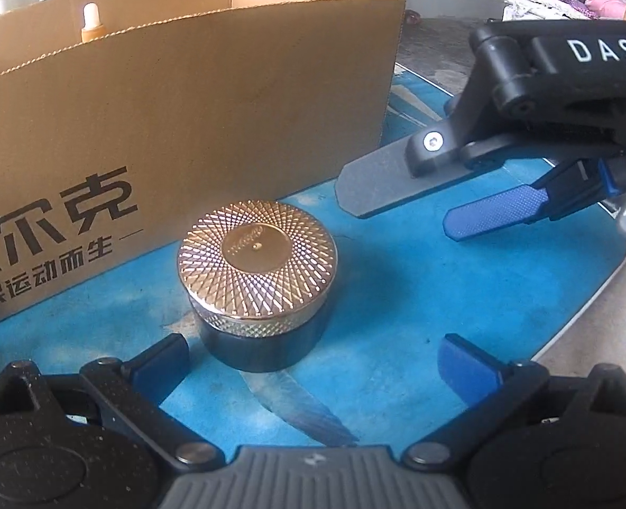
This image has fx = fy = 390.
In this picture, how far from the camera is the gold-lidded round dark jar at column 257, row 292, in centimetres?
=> 13.1 centimetres
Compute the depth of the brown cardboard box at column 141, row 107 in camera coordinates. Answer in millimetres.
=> 138 millimetres
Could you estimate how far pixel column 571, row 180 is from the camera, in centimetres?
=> 15.0 centimetres
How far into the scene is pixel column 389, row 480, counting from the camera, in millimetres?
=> 54 millimetres
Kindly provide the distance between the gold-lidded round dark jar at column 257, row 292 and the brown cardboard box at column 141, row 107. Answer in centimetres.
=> 8.7 centimetres
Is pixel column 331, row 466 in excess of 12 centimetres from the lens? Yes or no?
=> no
